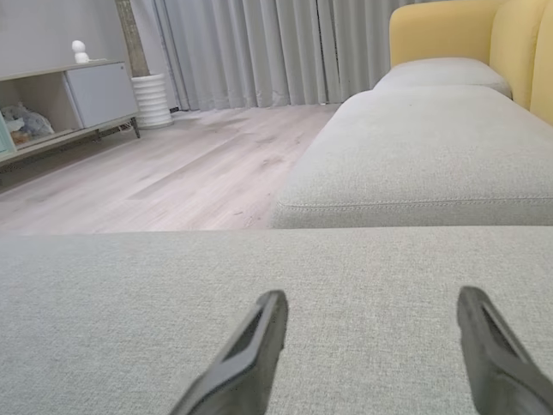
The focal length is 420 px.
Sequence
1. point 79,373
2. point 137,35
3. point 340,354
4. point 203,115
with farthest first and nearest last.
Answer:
point 203,115 > point 137,35 > point 79,373 > point 340,354

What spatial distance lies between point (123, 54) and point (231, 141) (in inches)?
55.29

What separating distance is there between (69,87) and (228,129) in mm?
921

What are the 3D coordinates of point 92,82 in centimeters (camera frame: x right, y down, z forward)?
(-104.3, -70.7, 282.5)

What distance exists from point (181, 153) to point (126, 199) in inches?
29.00

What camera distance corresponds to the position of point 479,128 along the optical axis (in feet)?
2.638

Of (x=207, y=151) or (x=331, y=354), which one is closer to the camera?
(x=331, y=354)

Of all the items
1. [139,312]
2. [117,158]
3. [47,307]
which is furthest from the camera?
[117,158]

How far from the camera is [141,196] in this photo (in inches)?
77.07

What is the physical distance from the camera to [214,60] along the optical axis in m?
3.965

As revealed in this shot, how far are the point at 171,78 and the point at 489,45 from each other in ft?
9.035

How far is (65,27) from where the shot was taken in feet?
10.302

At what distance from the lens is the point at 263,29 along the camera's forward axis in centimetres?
373.6

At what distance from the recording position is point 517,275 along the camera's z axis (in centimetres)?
28.7

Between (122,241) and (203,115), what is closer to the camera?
(122,241)

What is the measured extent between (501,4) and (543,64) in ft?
4.076

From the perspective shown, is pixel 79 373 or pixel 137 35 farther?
pixel 137 35

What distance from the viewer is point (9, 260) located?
48.6 cm

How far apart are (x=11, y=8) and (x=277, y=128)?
158.7 cm

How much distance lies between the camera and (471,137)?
74.4cm

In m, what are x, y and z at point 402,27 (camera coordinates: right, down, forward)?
(0.782, -1.113, 2.680)

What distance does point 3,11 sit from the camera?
2766 mm

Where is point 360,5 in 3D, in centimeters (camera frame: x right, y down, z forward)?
(65.8, -155.4, 342.6)
